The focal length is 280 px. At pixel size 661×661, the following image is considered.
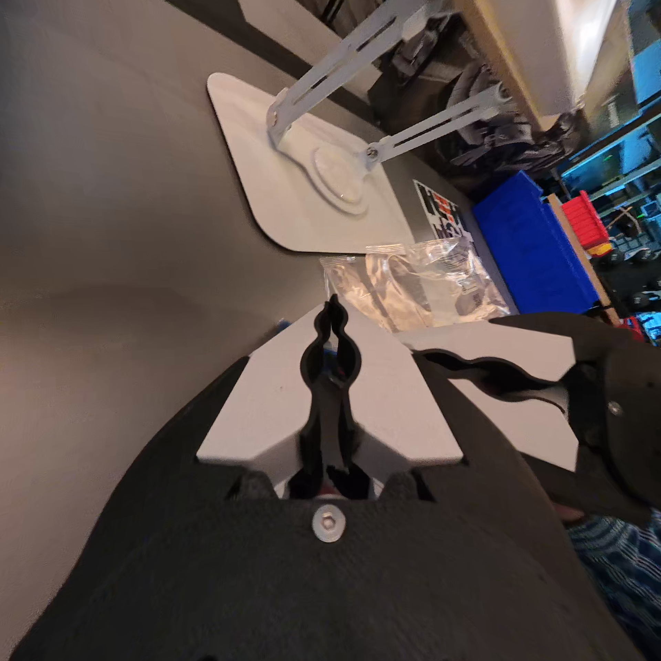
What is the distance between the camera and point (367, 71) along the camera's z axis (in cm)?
47.6

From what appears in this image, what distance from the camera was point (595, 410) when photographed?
0.419 ft

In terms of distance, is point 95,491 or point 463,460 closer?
point 463,460

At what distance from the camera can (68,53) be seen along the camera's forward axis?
159mm

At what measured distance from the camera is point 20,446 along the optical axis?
0.324 ft

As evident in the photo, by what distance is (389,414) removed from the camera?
0.074 m

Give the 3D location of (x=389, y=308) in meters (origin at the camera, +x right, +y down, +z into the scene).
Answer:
(0.057, -0.021, 0.267)

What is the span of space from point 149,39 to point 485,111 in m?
0.271

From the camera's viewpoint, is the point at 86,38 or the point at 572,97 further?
the point at 572,97

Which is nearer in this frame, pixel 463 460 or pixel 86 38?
pixel 463 460

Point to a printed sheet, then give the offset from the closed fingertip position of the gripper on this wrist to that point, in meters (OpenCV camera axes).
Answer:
(440, 211), offset (0.183, -0.183, 0.310)

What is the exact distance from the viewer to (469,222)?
54.8 centimetres

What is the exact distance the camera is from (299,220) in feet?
0.753

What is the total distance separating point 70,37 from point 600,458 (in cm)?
35.6

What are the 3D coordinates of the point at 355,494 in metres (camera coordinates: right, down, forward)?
(0.015, 0.099, 0.168)

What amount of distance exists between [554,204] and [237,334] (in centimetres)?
190.7

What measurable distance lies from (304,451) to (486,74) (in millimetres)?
534

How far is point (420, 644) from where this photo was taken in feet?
0.122
